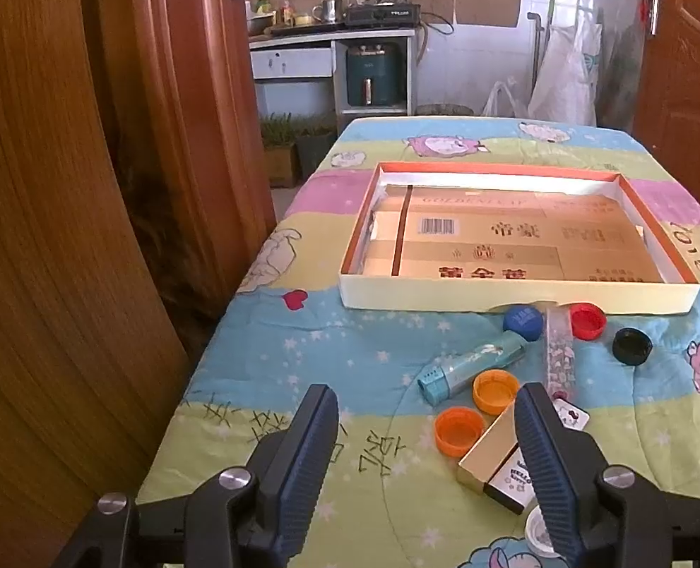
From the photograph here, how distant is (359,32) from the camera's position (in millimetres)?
1562

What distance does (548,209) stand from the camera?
16.97 inches

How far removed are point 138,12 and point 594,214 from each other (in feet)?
1.55

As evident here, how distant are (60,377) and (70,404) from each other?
18 millimetres

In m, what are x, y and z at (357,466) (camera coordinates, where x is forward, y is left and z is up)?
(0.235, -0.002, -0.105)

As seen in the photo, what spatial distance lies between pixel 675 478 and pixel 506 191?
14.69 inches

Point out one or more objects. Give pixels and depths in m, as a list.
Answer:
- teal tube (474,359): 0.280 m
- red cap (585,318): 0.295 m
- shallow cardboard tray (518,293): 0.308 m
- kitchen counter (334,35): 1.586 m
- gold box (494,451): 0.217 m

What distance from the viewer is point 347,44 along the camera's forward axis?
5.595ft

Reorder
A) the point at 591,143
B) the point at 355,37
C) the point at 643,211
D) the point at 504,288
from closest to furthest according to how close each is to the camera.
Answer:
the point at 504,288
the point at 643,211
the point at 591,143
the point at 355,37

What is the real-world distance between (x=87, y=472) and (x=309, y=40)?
70.63 inches

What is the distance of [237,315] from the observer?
1.154 feet

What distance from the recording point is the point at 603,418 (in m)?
0.23

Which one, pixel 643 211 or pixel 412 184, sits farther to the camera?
pixel 412 184

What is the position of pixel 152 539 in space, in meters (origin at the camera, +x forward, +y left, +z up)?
(0.069, 0.042, -0.050)

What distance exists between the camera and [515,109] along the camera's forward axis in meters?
1.39

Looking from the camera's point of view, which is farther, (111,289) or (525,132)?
(525,132)

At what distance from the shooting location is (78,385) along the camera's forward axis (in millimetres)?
214

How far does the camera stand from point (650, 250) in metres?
0.36
